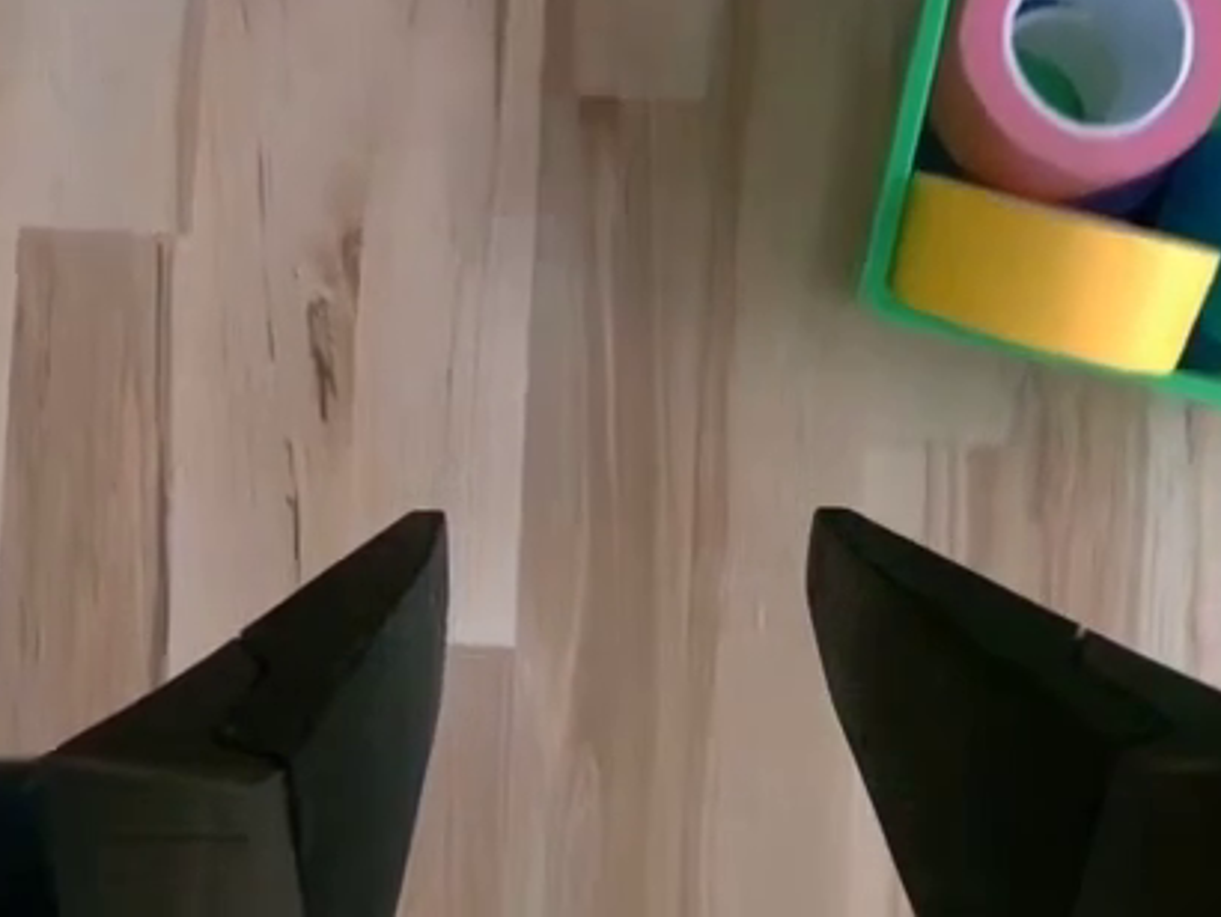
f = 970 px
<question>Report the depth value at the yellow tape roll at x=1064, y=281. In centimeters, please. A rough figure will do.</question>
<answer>17</answer>
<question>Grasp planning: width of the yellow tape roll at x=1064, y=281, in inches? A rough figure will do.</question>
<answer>1</answer>
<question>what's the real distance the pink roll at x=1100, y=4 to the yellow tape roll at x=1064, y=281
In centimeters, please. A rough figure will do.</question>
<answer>8</answer>
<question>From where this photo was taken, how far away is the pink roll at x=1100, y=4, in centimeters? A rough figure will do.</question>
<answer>21</answer>
